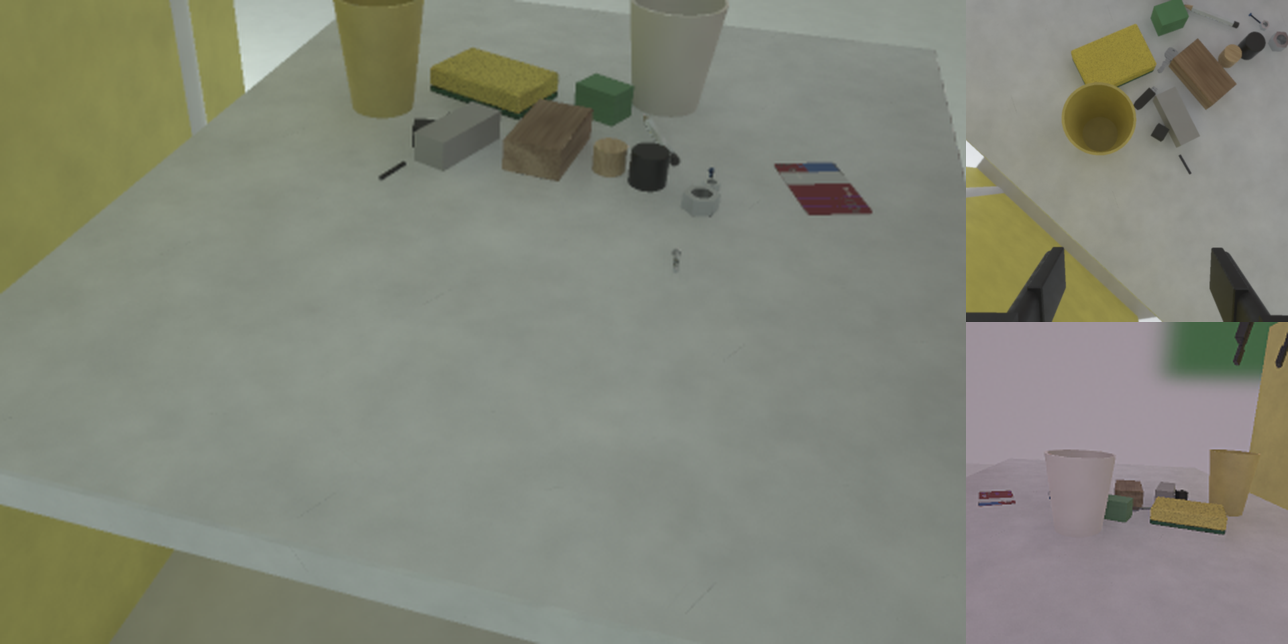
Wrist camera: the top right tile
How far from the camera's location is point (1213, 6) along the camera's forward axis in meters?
0.436

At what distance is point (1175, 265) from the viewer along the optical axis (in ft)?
1.314

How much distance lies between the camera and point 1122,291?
3.582 ft

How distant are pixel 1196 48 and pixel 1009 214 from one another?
81.0cm

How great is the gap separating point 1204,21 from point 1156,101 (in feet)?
0.522

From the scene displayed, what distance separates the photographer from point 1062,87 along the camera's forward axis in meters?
0.405

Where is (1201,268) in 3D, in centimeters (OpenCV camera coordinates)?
(11.1, 15.8, 40.4)

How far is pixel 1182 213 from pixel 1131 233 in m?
0.082

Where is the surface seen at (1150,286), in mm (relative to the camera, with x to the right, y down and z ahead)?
(34, 181, 395)

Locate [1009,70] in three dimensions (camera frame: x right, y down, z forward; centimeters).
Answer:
(-16.9, -13.1, 40.0)

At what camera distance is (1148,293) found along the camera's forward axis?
0.394m

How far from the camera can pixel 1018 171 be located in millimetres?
391

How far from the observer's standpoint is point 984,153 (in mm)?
389

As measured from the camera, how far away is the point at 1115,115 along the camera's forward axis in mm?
370

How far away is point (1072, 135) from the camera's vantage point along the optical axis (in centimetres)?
31.7
